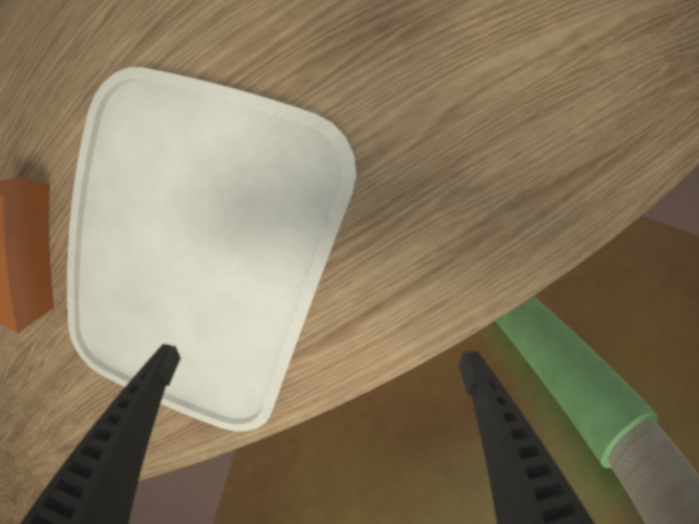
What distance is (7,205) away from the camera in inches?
5.97

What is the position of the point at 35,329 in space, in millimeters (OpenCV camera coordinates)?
(-309, 67, 236)

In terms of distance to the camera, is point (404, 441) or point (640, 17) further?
point (404, 441)

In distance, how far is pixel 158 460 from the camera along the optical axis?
0.28 m

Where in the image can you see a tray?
(200,237)

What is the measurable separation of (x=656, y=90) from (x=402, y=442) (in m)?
0.68

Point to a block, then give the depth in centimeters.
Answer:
[21, 253], 17.6 centimeters

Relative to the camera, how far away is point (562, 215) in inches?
8.21

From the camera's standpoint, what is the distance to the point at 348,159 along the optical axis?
7.39 inches

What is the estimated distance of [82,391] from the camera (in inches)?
10.12

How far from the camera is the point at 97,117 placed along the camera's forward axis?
175 millimetres

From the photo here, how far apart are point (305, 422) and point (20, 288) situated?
2.623ft

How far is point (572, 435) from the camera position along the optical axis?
408mm

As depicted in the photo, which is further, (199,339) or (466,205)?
(199,339)

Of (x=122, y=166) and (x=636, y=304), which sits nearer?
(x=122, y=166)

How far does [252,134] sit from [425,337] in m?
0.18

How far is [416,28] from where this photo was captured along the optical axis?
172mm

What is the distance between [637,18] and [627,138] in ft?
0.35

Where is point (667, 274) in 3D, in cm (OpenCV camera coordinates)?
(65.4, 2.5, 50.0)
